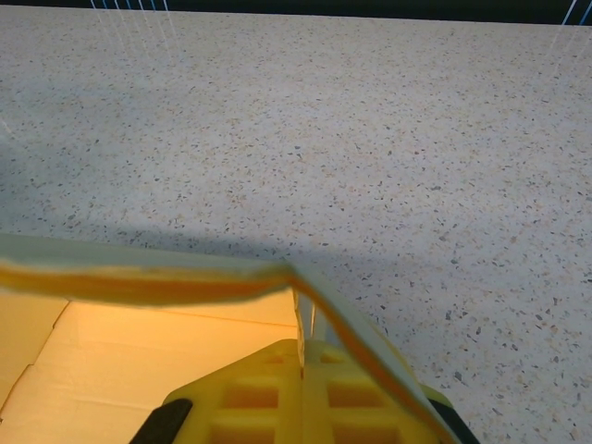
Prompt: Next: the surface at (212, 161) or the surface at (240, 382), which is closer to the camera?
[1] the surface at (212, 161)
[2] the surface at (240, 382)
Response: 2

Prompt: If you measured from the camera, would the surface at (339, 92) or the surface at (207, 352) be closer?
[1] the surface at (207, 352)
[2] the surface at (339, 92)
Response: 1

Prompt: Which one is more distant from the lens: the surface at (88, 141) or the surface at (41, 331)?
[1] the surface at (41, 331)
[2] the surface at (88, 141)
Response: 2

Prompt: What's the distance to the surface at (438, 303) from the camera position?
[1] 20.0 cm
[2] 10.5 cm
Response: 1

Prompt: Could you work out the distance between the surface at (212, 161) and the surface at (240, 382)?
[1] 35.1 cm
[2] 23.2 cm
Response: 2

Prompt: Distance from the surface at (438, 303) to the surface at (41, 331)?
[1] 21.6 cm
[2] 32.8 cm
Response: 1

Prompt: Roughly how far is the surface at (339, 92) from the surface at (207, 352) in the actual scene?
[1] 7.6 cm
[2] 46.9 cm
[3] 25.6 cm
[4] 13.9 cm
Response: 3

